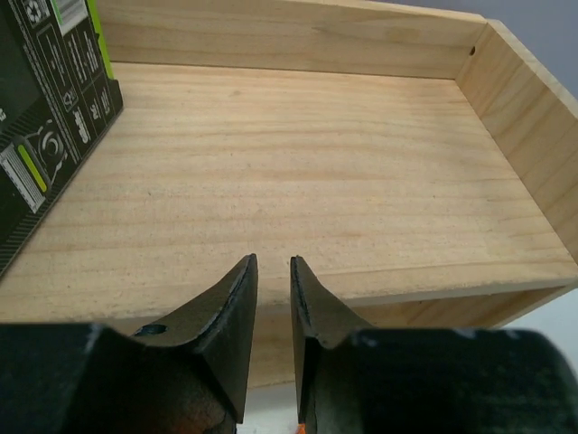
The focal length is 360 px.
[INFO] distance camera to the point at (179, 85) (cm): 24.6
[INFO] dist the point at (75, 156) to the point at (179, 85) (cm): 9.4
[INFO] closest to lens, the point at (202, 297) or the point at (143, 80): point at (202, 297)
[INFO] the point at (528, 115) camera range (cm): 24.2
